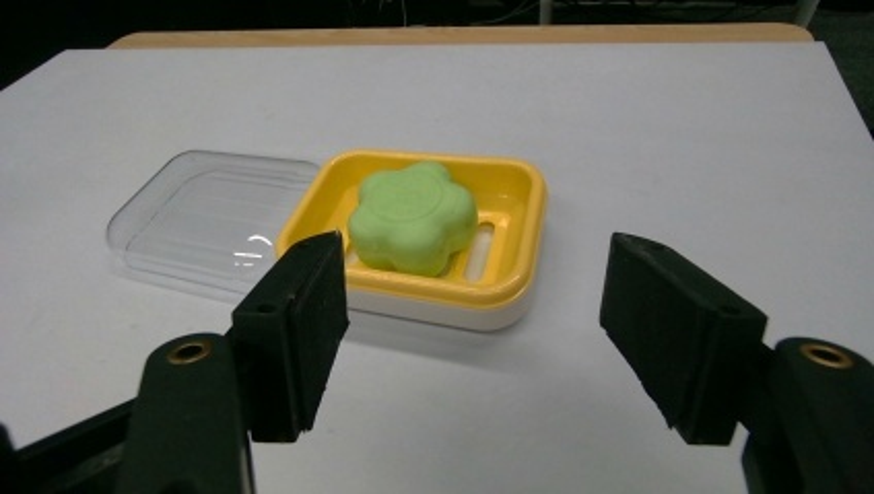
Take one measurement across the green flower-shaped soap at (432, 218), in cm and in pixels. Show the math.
Real size ≈ 6.0 cm
Edge pixels: (357, 207), (477, 226)
Apparent size = sqrt((477 - 357)^2 + (226 - 207)^2) = 121 px
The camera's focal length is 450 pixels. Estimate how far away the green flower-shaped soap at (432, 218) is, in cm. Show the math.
Depth = focal length * real size / apparent size = 450 * 6.0 / 121 = 22.3 cm
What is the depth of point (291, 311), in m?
0.070
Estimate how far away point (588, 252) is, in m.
0.242
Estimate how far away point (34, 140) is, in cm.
40.9
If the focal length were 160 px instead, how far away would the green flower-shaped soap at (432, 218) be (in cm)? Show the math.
Depth = focal length * real size / apparent size = 160 * 6.0 / 121 = 7.9 cm
